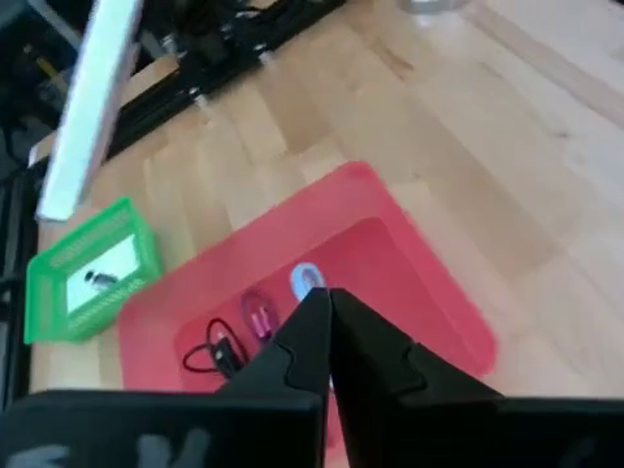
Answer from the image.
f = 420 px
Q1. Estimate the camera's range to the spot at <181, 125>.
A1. The spot at <181, 125> sits about 57.9 centimetres away.

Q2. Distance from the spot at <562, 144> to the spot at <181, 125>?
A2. Approximately 45.2 centimetres.

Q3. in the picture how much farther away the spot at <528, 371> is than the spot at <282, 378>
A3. Depth difference is 22.6 centimetres.

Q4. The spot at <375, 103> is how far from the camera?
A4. That's 46.1 centimetres.

